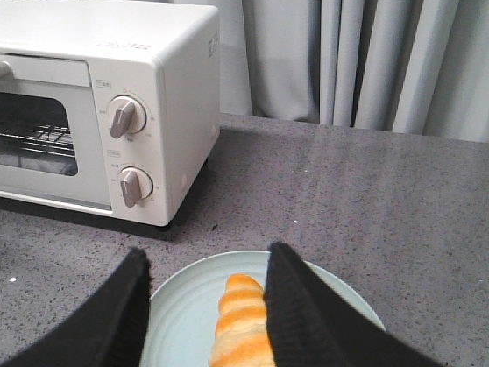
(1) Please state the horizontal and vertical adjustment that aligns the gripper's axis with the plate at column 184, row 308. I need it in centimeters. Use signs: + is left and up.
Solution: [2.2, -18.4]
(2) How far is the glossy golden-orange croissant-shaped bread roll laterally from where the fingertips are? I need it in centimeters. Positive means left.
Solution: -2.3
